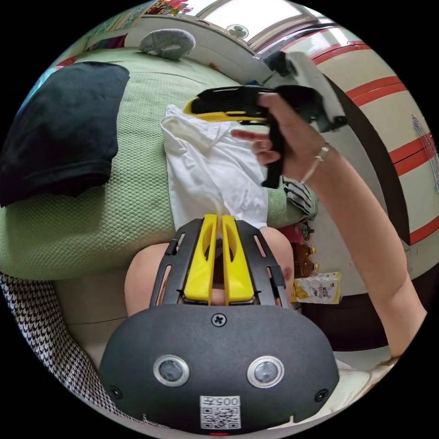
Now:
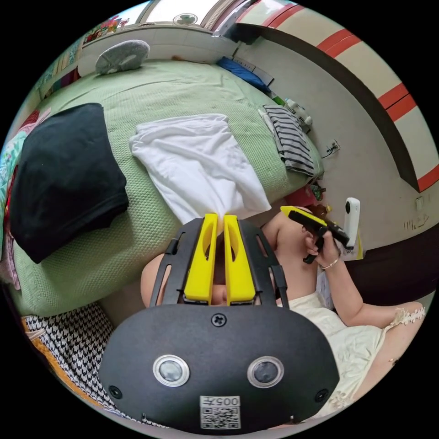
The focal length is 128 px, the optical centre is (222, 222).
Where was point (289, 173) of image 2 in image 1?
[288, 205]
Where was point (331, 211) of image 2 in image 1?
[314, 253]
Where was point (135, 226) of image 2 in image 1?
[106, 209]
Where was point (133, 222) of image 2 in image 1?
[106, 203]
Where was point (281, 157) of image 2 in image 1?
[284, 188]
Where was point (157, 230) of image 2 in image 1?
[132, 223]
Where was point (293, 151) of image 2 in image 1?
[297, 185]
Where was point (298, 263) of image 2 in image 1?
hidden
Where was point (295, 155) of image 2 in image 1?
[298, 189]
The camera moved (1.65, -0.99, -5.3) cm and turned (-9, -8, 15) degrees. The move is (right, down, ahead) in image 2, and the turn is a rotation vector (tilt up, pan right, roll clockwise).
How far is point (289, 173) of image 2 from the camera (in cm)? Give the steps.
Same point in image 1: (288, 205)
Lens distortion: too large to triangulate
Depth by eye: about 47.7 cm
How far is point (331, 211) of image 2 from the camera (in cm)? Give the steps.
Same point in image 1: (314, 253)
Lens distortion: too large to triangulate
Depth by eye: about 97.6 cm
